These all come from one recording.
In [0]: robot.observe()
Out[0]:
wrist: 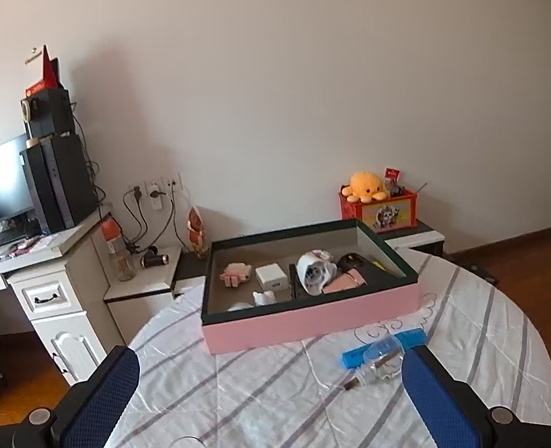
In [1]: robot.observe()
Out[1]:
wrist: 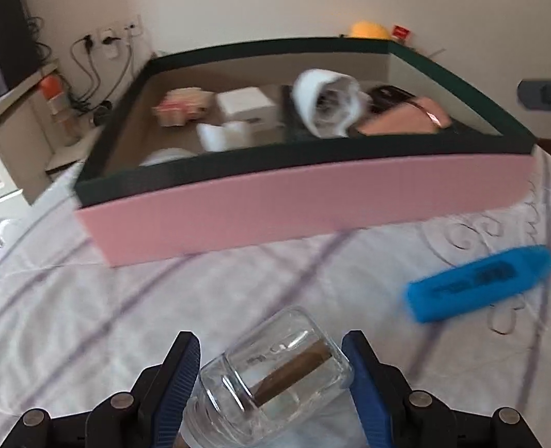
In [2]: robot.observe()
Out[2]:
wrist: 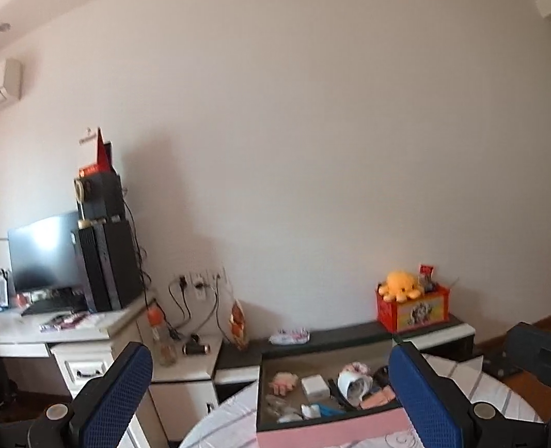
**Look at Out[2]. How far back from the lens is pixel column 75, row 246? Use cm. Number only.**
113.1

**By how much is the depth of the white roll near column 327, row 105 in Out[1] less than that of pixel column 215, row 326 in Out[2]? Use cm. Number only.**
126.5

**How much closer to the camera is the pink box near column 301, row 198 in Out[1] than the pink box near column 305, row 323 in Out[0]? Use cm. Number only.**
21.3

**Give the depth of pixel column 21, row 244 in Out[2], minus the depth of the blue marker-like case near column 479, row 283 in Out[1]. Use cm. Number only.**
117.2

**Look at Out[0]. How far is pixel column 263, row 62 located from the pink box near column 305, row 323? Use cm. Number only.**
127.4

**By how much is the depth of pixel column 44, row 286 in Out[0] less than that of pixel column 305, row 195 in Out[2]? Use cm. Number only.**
61.6

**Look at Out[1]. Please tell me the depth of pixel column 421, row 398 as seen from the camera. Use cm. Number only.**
7.0

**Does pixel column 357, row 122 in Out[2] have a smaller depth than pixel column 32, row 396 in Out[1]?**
no

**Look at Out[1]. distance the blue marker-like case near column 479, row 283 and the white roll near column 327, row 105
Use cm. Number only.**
16.6

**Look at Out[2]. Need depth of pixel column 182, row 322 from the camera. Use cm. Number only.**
148.7

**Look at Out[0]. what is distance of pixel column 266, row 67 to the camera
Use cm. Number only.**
132.3

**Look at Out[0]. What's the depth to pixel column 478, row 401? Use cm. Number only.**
6.6

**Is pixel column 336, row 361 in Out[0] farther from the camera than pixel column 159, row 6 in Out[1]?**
no

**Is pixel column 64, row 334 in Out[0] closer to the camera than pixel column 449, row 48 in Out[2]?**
yes

